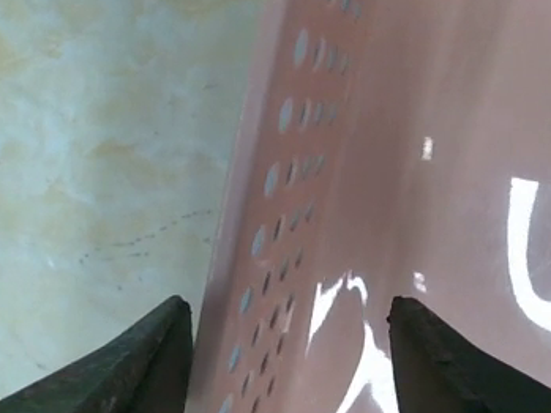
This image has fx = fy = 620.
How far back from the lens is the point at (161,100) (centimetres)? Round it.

Around 26 cm

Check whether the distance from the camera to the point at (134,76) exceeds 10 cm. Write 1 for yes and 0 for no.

1

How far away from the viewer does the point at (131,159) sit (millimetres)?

Around 265 mm

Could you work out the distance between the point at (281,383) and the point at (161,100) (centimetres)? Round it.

Around 12 cm

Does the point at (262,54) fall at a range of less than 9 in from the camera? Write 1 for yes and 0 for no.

1

